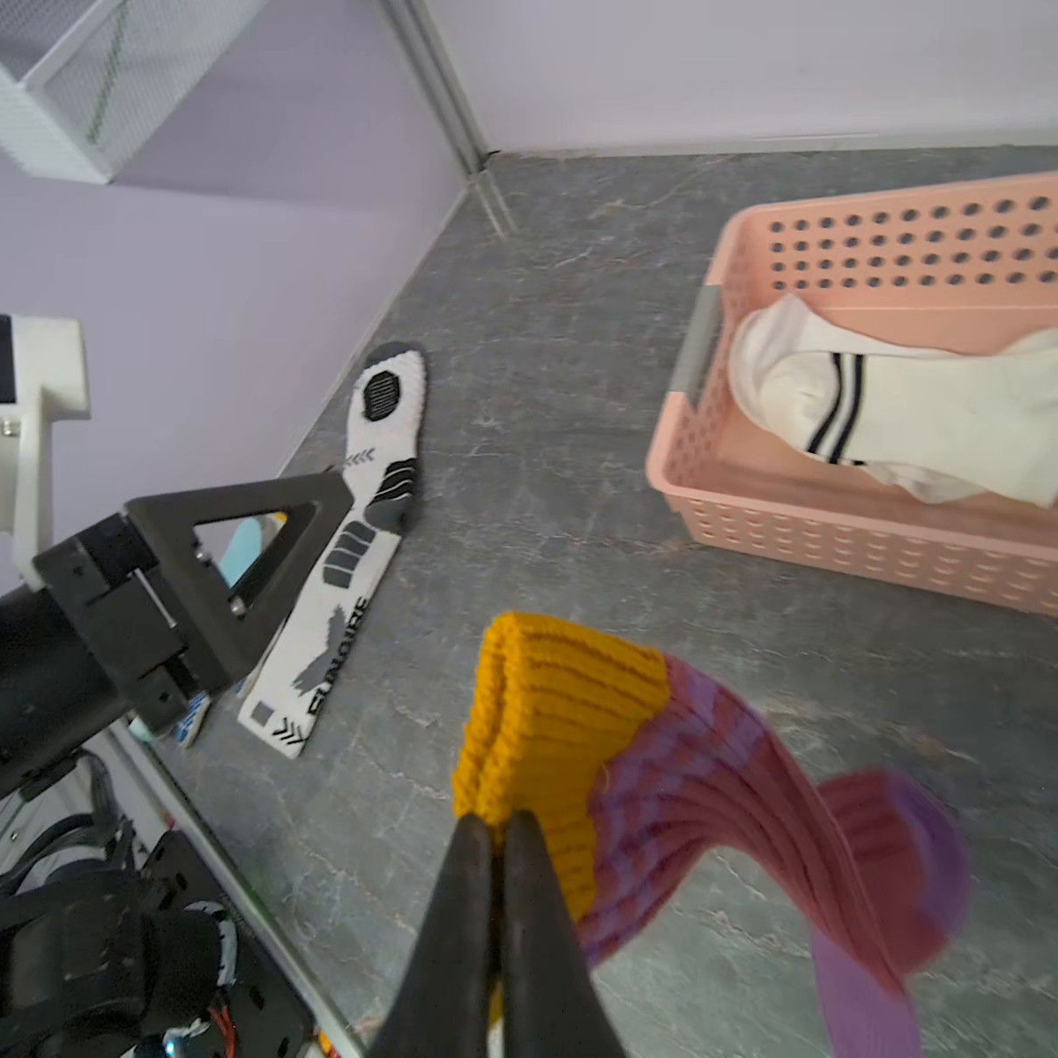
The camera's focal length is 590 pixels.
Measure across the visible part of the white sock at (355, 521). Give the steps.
True size ≈ 36.0 cm
Edges: (275, 748), (417, 348)
Size in the image = √((417 − 275)² + (748 − 348)²) = 424 px
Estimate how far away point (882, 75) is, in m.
0.463
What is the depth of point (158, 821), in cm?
48.4
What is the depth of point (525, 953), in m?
0.066
